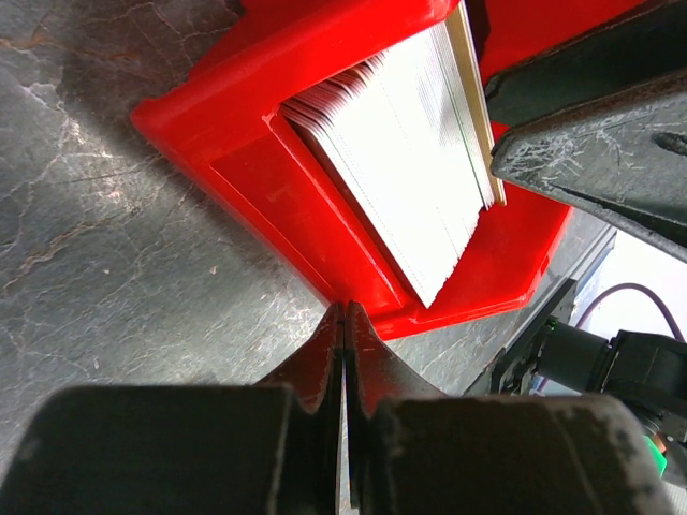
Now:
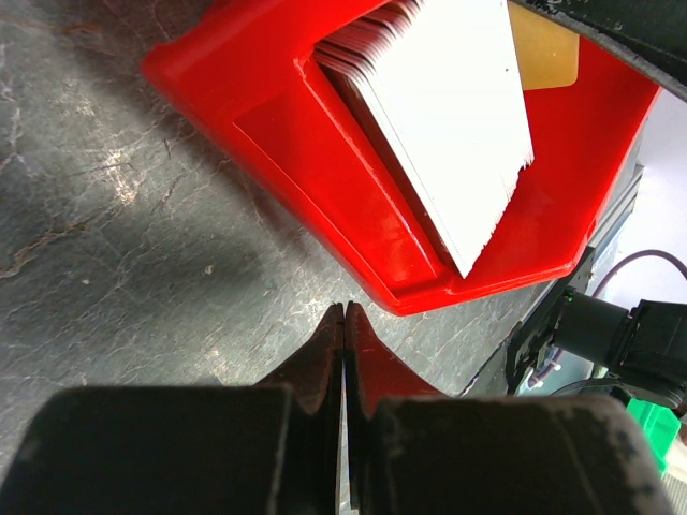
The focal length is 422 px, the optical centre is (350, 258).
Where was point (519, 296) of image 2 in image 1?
[502, 322]
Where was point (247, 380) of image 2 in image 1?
[242, 379]
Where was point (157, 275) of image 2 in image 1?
[168, 271]
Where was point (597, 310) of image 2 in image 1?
[578, 339]
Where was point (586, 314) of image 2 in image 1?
[567, 343]
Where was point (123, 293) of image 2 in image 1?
[138, 285]
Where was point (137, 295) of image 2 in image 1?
[150, 288]
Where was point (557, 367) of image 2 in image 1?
hidden
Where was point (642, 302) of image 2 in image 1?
[620, 332]
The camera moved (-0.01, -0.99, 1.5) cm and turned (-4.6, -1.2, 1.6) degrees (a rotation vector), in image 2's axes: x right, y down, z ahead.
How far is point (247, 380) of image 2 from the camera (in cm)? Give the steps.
Match in image 1: (242, 379)
Lens distortion: small
With the camera's turn undone = (242, 379) rotated by (4.6, 1.2, -1.6) degrees = (256, 345)
Parallax in y = 345 - 380 = -35 px
Pixels from centre = 345 - 258 = 87 px
Depth = (focal length × move down - pixels from centre × move ahead) / parallax = (422 × (-0.99) - 87 × 1.5) / (-35) = (-417.78 - 130.5) / (-35) = -548.28 / (-35) = 15.7 cm
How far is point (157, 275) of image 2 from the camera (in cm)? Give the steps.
Match in image 1: (168, 271)
Lens distortion: small
With the camera's turn undone = (168, 271) rotated by (4.6, 1.2, -1.6) degrees = (178, 242)
Parallax in y = 242 - 275 = -33 px
Pixels from centre = 242 - 258 = -16 px
Depth = (focal length × move down - pixels from centre × move ahead) / parallax = (422 × (-0.99) - (-16) × 1.5) / (-33) = (-417.78 - (-24)) / (-33) = -393.78 / (-33) = 11.9 cm
